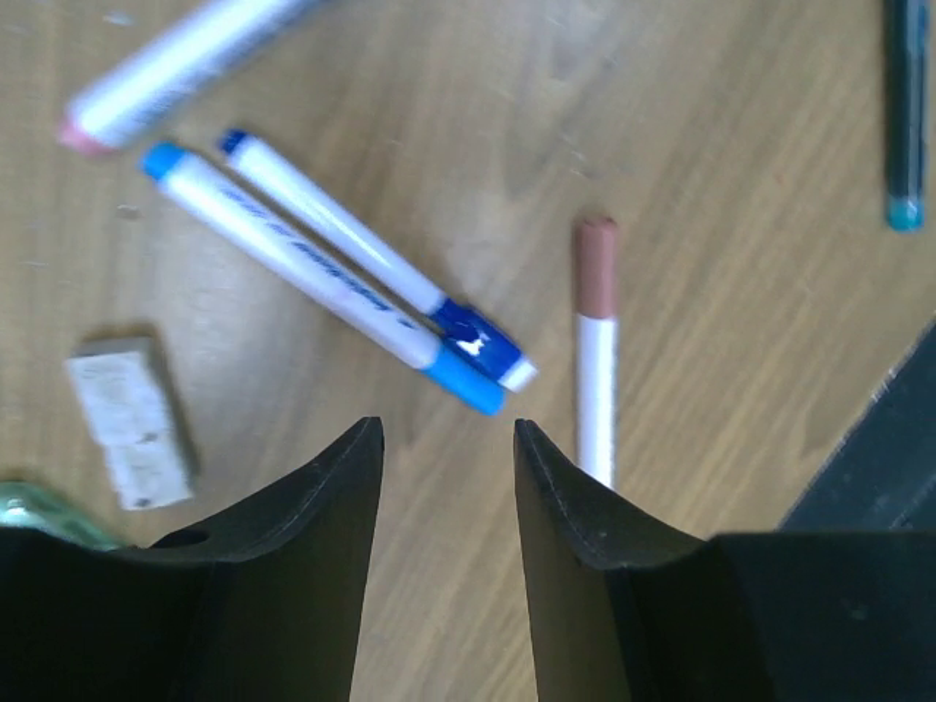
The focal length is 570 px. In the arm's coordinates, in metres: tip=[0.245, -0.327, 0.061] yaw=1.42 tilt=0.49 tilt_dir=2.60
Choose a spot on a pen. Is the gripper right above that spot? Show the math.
Pen: at (908, 146)
Spot straight below the gripper: (429, 373)
Offset right in the image: about 0.158 m
Offset up in the image: about 0.064 m
Image right, in the arm's axes = (cos(yaw), sin(yaw)) = (cos(1.42), sin(1.42)) = (0.150, 0.989)
Image up, in the arm's axes = (-sin(yaw), cos(yaw)) = (-0.989, 0.150)
Move = offset right * image right + offset up * image up = 0.158 * (0.150, 0.989) + 0.064 * (-0.989, 0.150) = (-0.040, 0.166) m
Goal = tip + move = (0.245, -0.327) + (-0.040, 0.166) = (0.205, -0.161) m
Length of the move = sqrt((-0.040)^2 + 0.166^2) = 0.171 m
Lined up (within 0.02 m)? 0.171 >= 0.02, so no
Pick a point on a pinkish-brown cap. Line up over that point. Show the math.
Pinkish-brown cap: at (595, 234)
Spot straight below the gripper: (429, 373)
Offset right in the image: about 0.055 m
Offset up in the image: about 0.040 m
Image right, in the arm's axes = (cos(yaw), sin(yaw)) = (cos(1.42), sin(1.42)) = (0.150, 0.989)
Image up, in the arm's axes = (-sin(yaw), cos(yaw)) = (-0.989, 0.150)
Move = offset right * image right + offset up * image up = 0.055 * (0.150, 0.989) + 0.040 * (-0.989, 0.150) = (-0.031, 0.060) m
Goal = tip + move = (0.245, -0.327) + (-0.031, 0.060) = (0.214, -0.267) m
Length of the move = sqrt((-0.031)^2 + 0.060^2) = 0.068 m
Lined up to begin with (within 0.02 m)? 0.068 >= 0.02, so no
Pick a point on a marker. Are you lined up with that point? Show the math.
Marker: at (190, 182)
Spot straight below the gripper: (429, 373)
Offset right in the image: about -0.059 m
Offset up in the image: about 0.061 m
Image right, in the arm's axes = (cos(yaw), sin(yaw)) = (cos(1.42), sin(1.42)) = (0.150, 0.989)
Image up, in the arm's axes = (-sin(yaw), cos(yaw)) = (-0.989, 0.150)
Move = offset right * image right + offset up * image up = -0.059 * (0.150, 0.989) + 0.061 * (-0.989, 0.150) = (-0.069, -0.049) m
Goal = tip + move = (0.245, -0.327) + (-0.069, -0.049) = (0.176, -0.376) m
Length of the move = sqrt((-0.069)^2 + (-0.049)^2) = 0.085 m
Lined up (within 0.02 m)? 0.085 >= 0.02, so no
